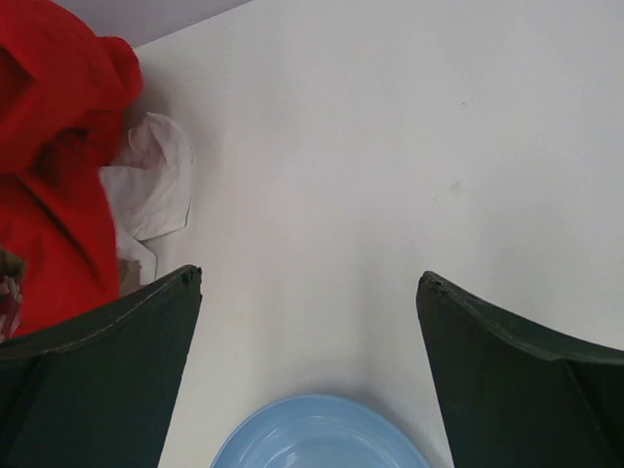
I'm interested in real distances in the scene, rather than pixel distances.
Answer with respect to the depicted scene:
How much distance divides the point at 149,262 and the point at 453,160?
33.8 cm

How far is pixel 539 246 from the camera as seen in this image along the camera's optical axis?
0.939 feet

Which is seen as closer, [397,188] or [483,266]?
[483,266]

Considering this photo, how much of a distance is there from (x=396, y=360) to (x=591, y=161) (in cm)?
21.6

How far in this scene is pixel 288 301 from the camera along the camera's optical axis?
1.150ft

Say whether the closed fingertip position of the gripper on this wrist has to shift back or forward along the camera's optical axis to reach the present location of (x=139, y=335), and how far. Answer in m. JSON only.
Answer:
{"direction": "back", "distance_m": 0.052}

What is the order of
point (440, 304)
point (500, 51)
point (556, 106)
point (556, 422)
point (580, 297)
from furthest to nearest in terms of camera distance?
point (500, 51) > point (556, 106) > point (580, 297) > point (440, 304) > point (556, 422)

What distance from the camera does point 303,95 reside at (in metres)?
0.437

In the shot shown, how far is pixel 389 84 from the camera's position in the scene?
0.396m

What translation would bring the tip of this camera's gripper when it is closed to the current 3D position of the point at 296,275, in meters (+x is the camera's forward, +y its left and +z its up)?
(0.208, 0.013, -0.021)

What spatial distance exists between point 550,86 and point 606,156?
81 mm

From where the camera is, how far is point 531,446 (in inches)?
2.91

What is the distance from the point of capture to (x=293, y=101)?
0.439m

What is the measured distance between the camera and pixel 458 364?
0.107m

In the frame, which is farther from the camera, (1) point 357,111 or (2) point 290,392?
(1) point 357,111

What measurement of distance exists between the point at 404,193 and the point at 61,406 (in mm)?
312

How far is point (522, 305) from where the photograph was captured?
27.6 centimetres

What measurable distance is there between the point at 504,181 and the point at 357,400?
0.213m

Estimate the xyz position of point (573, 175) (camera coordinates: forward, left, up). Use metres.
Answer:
(0.294, -0.203, 0.045)

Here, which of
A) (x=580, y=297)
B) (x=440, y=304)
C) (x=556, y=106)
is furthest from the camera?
(x=556, y=106)

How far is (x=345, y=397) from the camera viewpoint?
0.988 ft

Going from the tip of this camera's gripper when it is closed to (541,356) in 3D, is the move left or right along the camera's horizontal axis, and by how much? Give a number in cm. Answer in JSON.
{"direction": "right", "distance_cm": 4.5}

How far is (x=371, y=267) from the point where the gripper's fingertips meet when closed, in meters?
0.190

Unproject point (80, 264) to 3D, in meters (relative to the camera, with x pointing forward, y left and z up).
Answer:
(0.337, 0.208, -0.028)

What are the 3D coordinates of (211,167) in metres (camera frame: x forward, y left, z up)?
(0.452, 0.121, 0.079)

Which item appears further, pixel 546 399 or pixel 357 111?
pixel 357 111

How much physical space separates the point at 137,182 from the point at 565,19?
49.9cm
